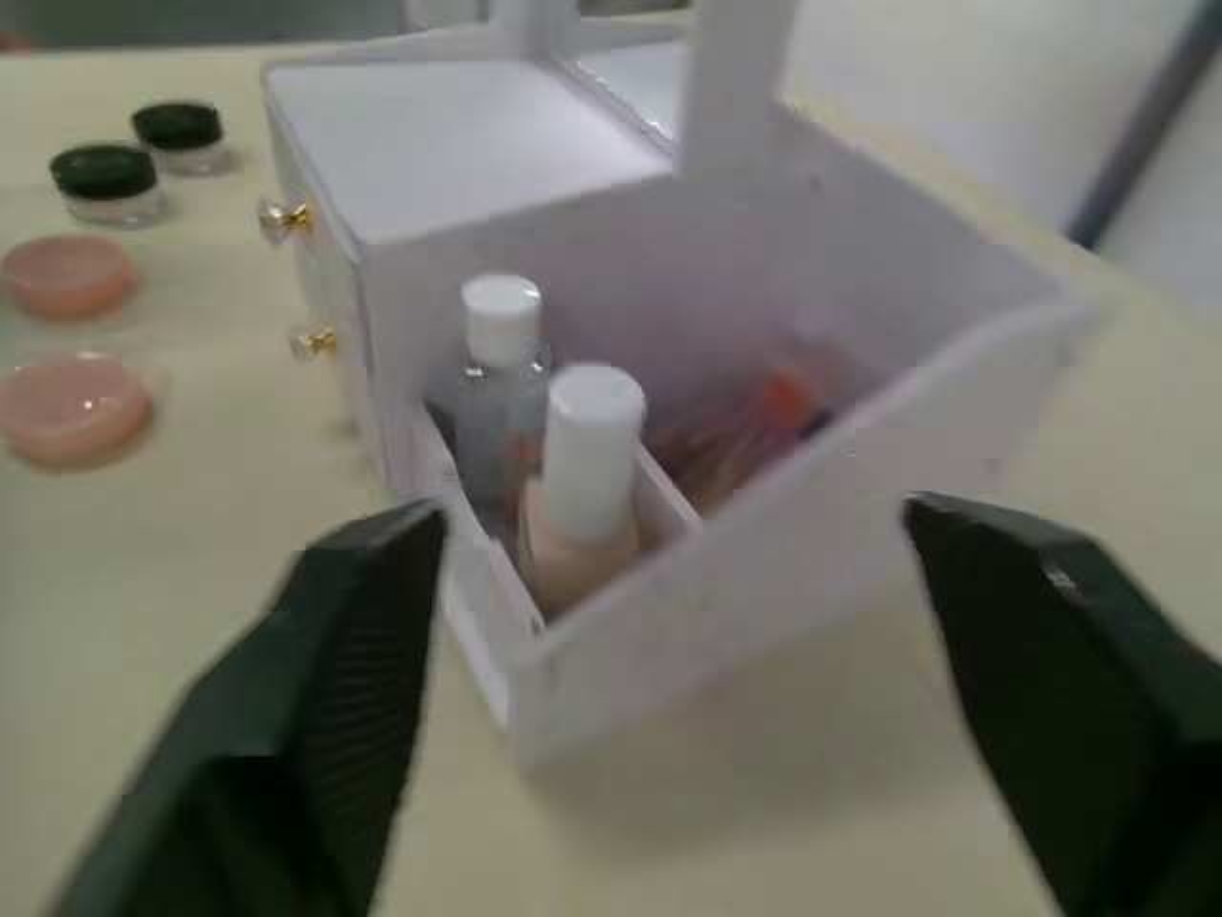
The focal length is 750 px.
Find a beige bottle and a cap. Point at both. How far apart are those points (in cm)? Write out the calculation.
Beige bottle: at (579, 539), depth ≈ 20.3 cm
Cap: at (596, 402), depth ≈ 18.4 cm
Offset across the image ≈ 3.6 cm
Depth offset = 20.3 − 18.4 = 1.9 cm
Straight-line distance = √(offset across the image² + depth offset²) = √(3.6² + 1.9²) = 4.1 cm
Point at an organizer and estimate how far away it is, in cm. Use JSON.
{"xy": [617, 163], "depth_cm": 26.3}
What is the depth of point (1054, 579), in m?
0.070
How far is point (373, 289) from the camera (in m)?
0.226
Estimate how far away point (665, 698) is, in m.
0.255
